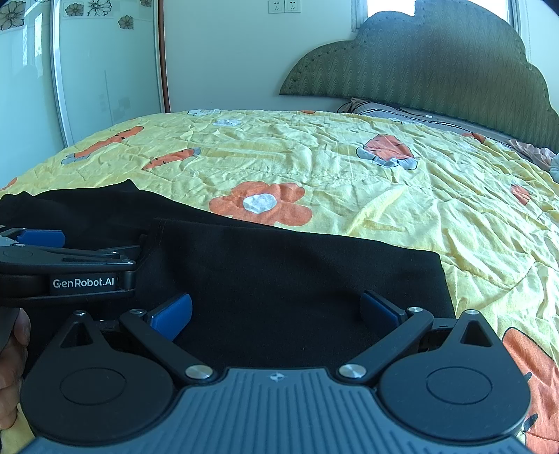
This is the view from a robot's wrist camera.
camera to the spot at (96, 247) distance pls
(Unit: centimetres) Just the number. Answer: 18.8
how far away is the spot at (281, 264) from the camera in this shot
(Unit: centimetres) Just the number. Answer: 15.0
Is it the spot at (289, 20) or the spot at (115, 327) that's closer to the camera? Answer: spot at (115, 327)
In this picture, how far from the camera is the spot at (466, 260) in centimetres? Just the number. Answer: 17.6
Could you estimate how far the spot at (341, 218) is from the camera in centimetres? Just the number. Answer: 22.8
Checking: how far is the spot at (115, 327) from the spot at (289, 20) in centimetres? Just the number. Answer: 152.9
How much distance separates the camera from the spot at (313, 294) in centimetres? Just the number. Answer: 13.8
